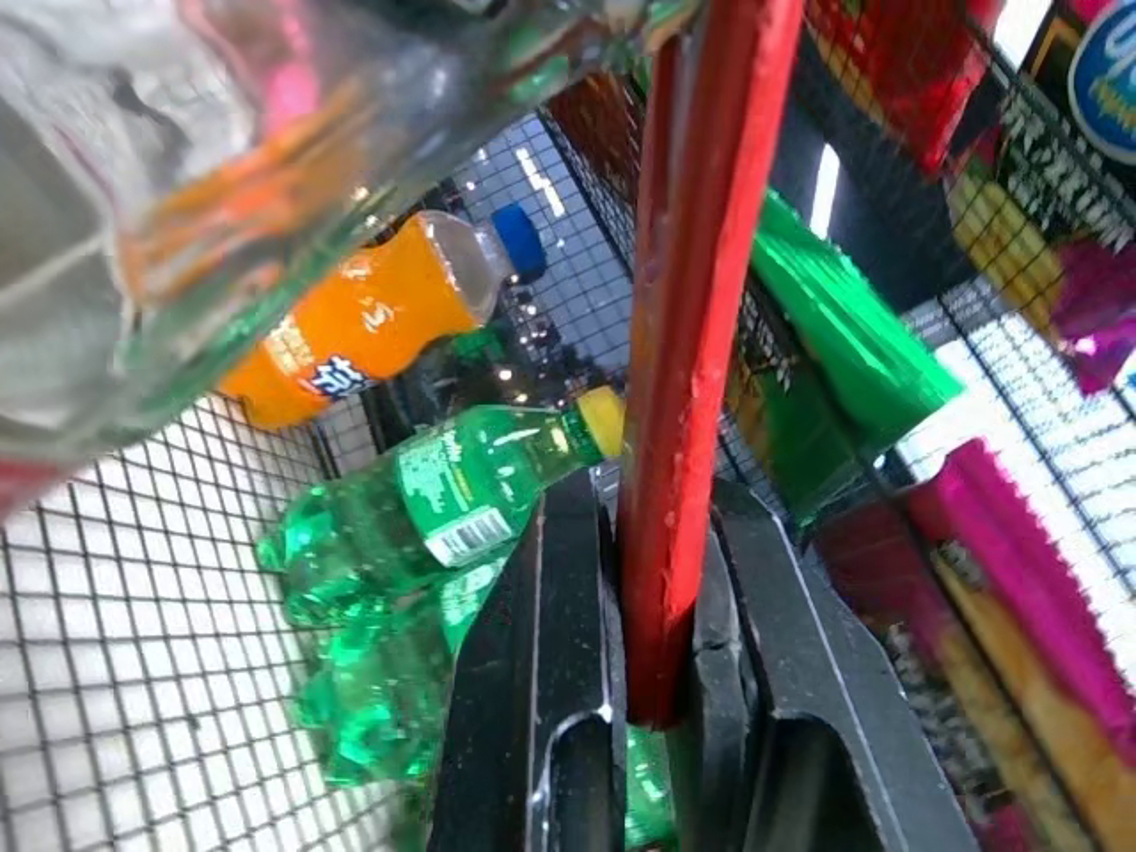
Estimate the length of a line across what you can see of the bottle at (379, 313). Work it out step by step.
Real span ≈ 15.1 cm
Edges: (244, 401), (527, 218)
Span in the image = √((527 − 244)² + (401 − 218)²) = 337 px
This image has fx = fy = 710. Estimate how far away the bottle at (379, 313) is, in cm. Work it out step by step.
Distance from the camera = focal length × real span ÷ span in the image = 710 × 15.1 ÷ 337 = 31.8 cm
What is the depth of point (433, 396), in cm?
44.9
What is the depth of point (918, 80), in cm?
33.9
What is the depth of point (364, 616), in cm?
28.1
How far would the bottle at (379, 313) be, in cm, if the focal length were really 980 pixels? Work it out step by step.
Distance from the camera = focal length × real span ÷ span in the image = 980 × 15.1 ÷ 337 = 43.9 cm
